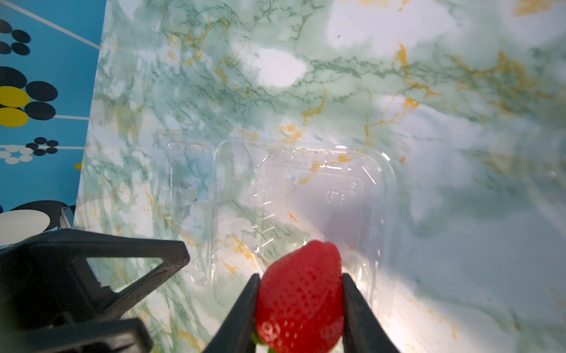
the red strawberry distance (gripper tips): 0.8 inches.
